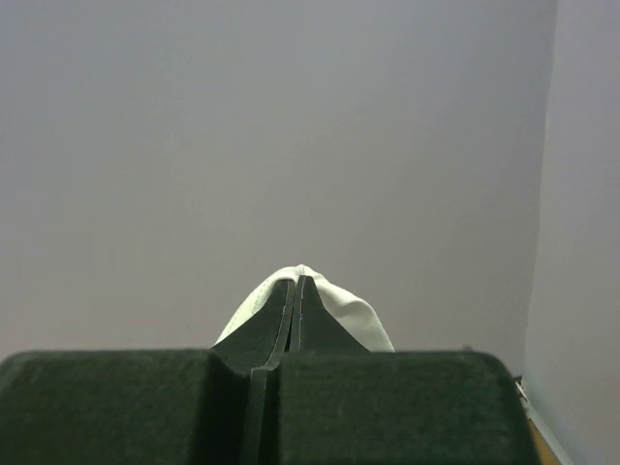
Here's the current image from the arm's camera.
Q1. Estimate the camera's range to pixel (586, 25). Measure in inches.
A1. About 15.2 inches.

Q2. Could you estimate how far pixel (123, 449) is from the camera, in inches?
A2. About 1.1 inches.

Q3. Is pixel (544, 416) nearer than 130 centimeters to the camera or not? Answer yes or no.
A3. Yes.

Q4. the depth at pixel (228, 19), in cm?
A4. About 36.5 centimeters.

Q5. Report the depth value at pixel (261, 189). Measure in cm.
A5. About 46.0 centimeters.

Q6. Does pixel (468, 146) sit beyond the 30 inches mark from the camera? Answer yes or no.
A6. No.

